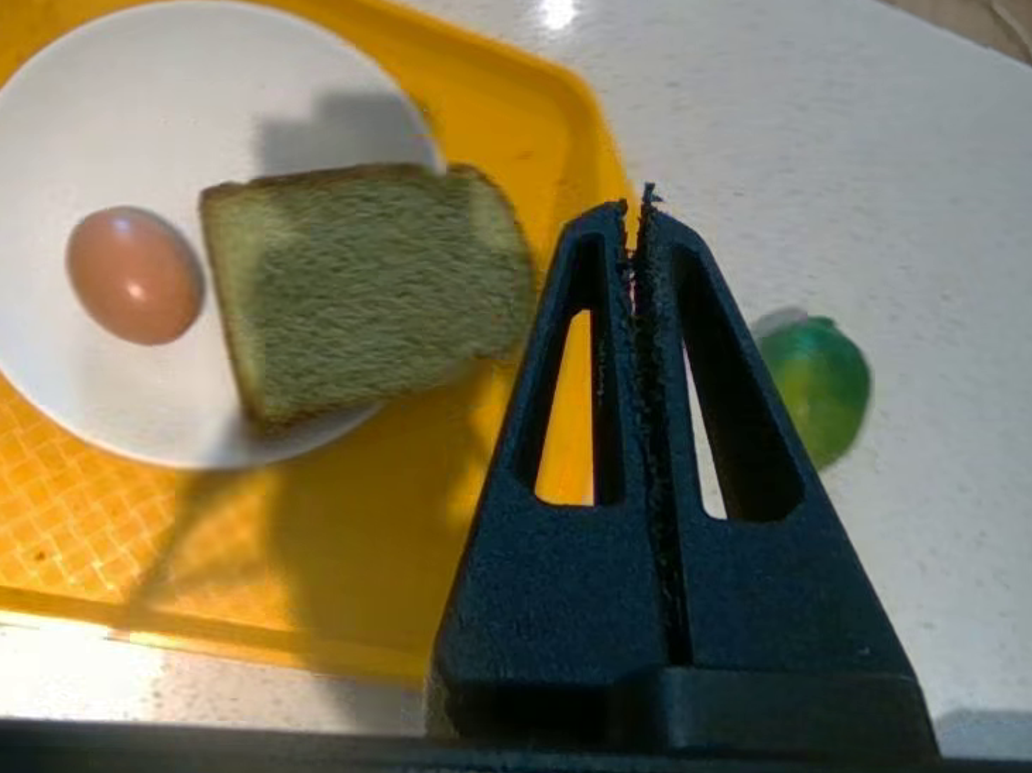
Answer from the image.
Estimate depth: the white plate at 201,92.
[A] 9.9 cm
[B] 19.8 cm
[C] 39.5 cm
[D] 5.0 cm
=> C
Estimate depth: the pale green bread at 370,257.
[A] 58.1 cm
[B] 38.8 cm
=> B
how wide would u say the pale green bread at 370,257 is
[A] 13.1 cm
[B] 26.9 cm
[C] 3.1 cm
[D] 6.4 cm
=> A
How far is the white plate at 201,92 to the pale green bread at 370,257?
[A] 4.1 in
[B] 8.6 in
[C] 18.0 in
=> A
